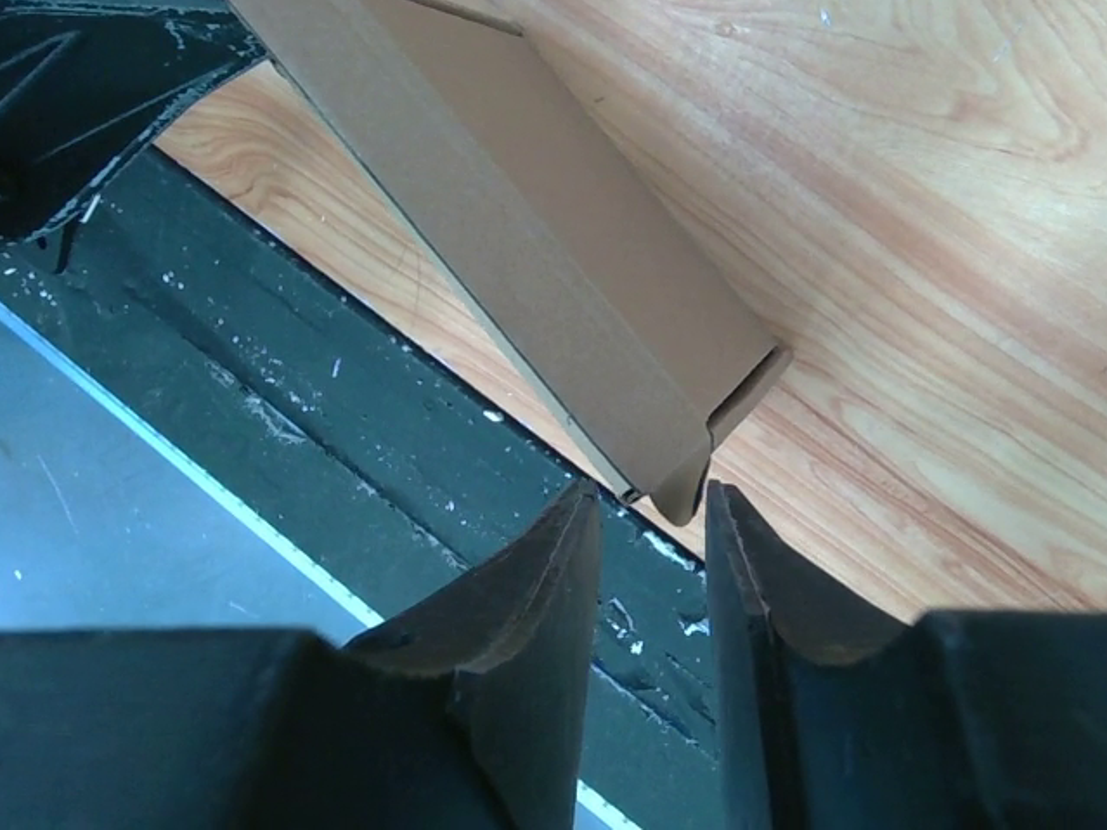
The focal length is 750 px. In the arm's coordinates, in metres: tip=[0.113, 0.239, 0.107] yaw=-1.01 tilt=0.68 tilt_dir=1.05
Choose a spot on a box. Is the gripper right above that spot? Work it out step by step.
Box: pixel (640, 345)
Where the gripper would land: (621, 499)
Gap right in the picture ≈ -0.001 m
Gap up in the picture ≈ 0.029 m
Picture right, in the arm's axes = (cos(yaw), sin(yaw)) = (cos(-1.01), sin(-1.01)) = (0.532, -0.847)
Picture up, in the arm's axes = (-sin(yaw), cos(yaw)) = (0.847, 0.532)
Move = gap right × picture right + gap up × picture up = -0.001 × (0.532, -0.847) + 0.029 × (0.847, 0.532) = (0.024, 0.016) m
New position = tip + move = (0.113, 0.239) + (0.024, 0.016) = (0.137, 0.255) m
Length of the move = √(0.024² + 0.016²) = 0.029 m
Lined up (within 0.02 m)? 0.029 ≥ 0.02, so no
